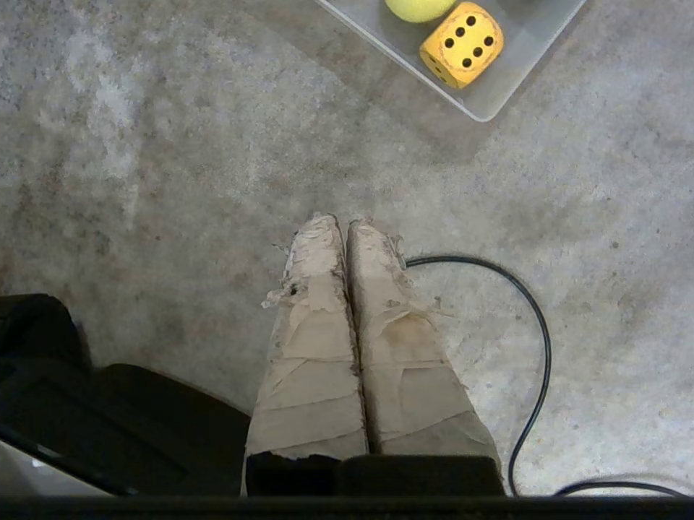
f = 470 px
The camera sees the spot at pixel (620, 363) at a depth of 0.515 m.
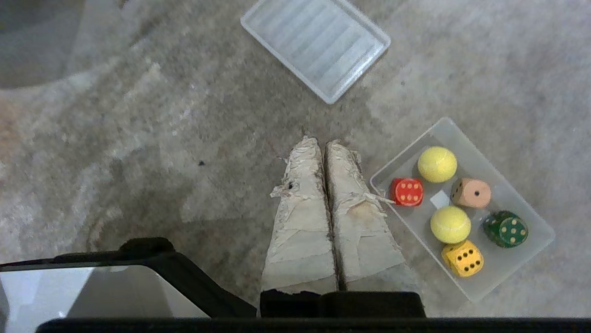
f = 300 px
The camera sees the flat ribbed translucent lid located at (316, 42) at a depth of 0.604 m.
